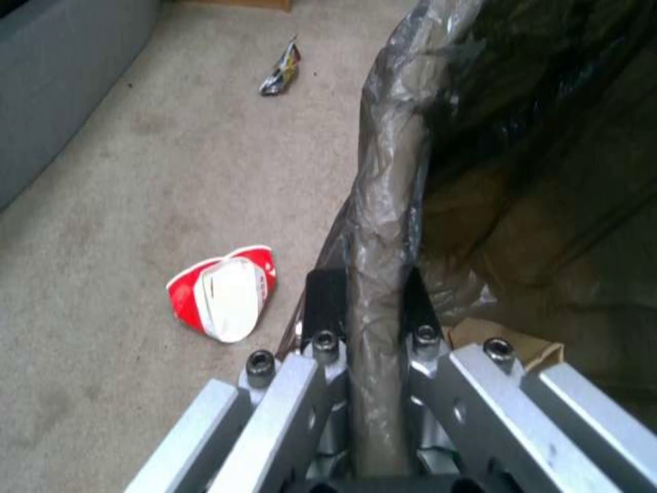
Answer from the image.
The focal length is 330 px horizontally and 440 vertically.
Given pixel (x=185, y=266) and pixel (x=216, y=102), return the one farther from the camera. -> Pixel (x=216, y=102).
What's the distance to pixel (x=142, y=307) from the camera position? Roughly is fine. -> ~501 millimetres.
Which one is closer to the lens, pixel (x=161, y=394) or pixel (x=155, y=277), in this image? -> Pixel (x=161, y=394).
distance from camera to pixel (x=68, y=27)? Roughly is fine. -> ~683 millimetres.
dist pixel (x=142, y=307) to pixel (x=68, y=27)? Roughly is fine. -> ~505 millimetres.
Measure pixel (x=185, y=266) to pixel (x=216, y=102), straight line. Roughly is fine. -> ~406 millimetres.
